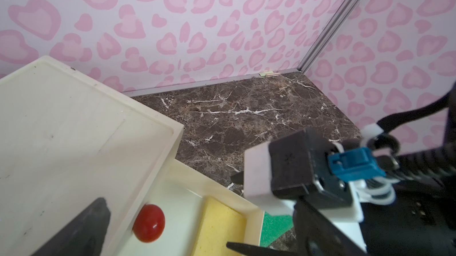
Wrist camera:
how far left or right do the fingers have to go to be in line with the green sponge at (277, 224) 0.150 m right
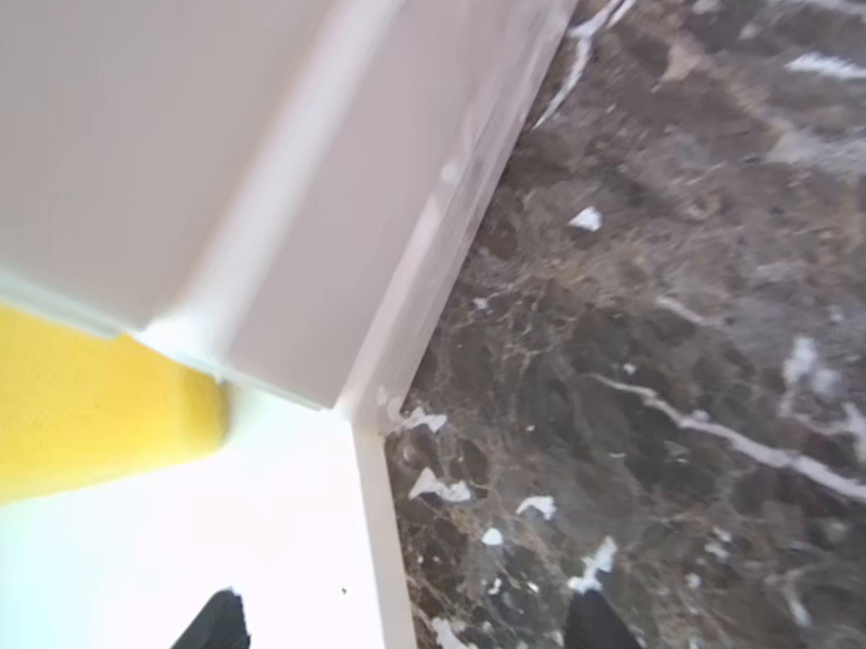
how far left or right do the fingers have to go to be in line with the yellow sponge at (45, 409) 0.125 m left
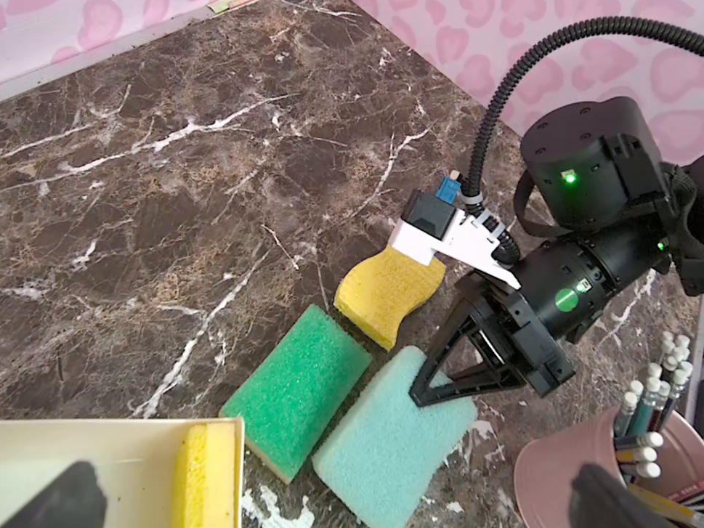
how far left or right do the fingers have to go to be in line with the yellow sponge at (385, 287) 0.047 m right
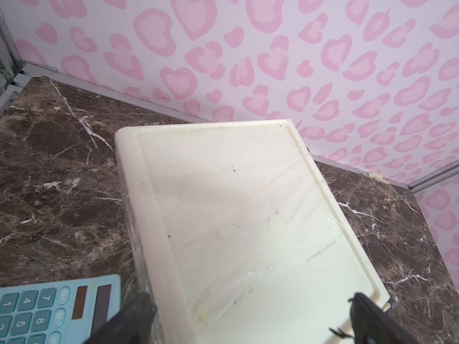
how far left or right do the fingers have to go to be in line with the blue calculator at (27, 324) 0.243 m left
